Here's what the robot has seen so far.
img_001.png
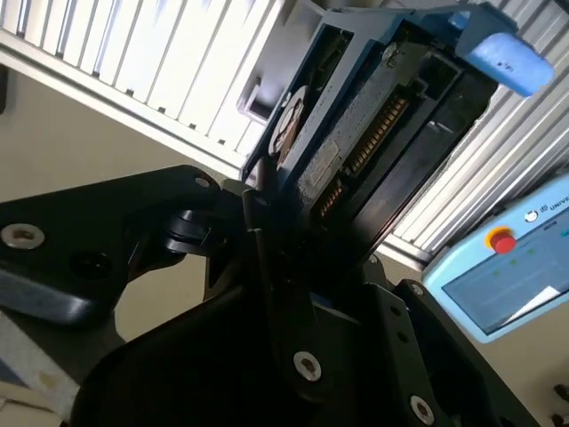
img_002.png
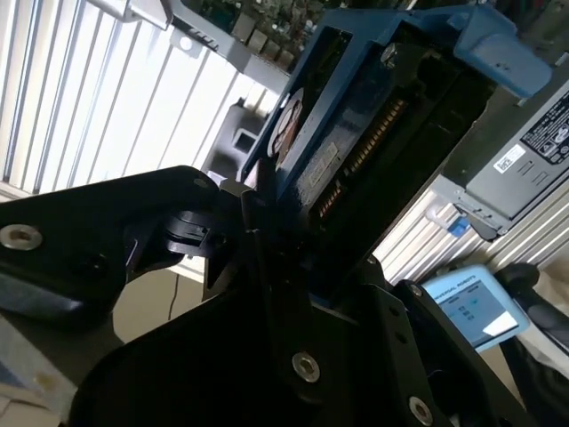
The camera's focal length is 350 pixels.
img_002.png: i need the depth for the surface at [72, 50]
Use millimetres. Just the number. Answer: 407
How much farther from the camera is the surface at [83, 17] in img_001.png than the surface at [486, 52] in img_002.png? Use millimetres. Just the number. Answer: 298
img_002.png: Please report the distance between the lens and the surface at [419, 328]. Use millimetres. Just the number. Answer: 106
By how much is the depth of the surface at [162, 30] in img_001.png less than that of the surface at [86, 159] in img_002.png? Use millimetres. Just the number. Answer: 101
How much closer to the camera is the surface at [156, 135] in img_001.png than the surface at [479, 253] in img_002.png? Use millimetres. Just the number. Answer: 136
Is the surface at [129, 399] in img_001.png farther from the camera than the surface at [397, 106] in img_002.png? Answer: No
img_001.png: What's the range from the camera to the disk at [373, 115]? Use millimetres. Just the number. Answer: 98
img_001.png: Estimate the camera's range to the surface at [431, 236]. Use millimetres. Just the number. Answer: 531
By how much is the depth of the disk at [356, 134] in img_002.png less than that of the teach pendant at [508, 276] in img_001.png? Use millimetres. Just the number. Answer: 433
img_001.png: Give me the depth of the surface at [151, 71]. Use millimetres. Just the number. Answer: 403
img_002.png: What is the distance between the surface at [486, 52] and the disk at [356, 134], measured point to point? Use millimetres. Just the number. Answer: 35
